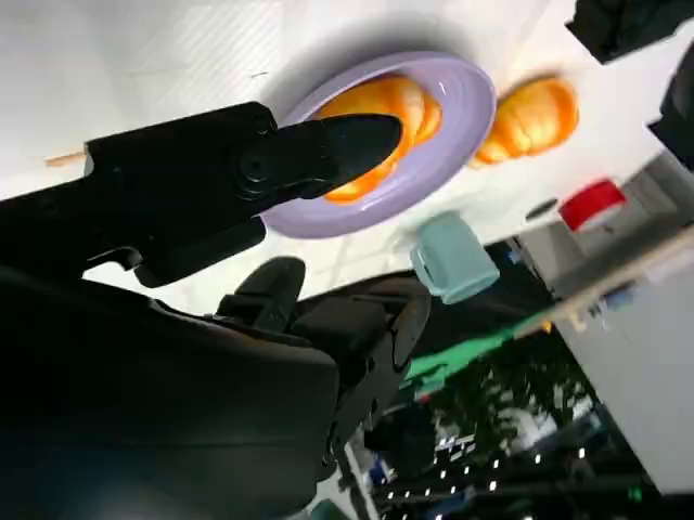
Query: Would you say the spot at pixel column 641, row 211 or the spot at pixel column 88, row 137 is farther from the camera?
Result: the spot at pixel column 641, row 211
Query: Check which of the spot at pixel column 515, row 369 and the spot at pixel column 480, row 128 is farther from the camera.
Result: the spot at pixel column 515, row 369
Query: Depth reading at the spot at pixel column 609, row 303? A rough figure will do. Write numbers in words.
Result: seven feet
